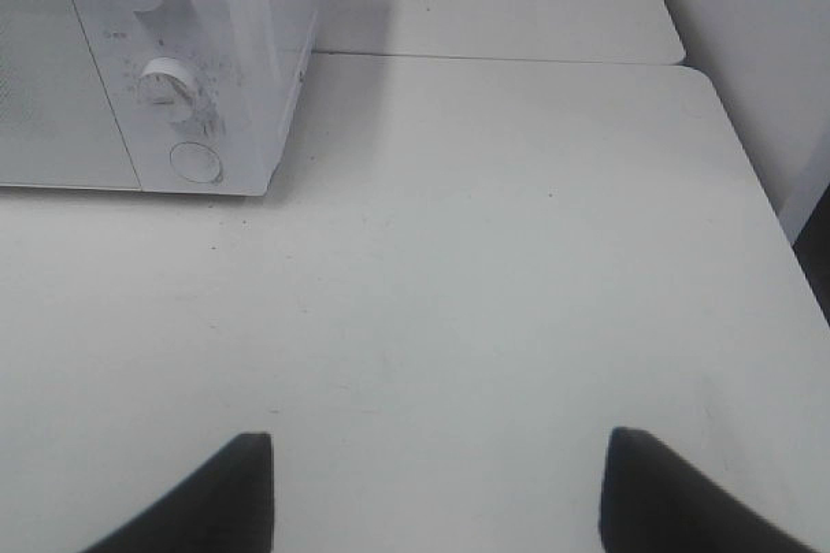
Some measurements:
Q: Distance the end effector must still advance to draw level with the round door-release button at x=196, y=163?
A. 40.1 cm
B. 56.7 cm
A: A
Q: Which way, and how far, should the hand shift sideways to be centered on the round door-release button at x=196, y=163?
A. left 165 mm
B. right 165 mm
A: A
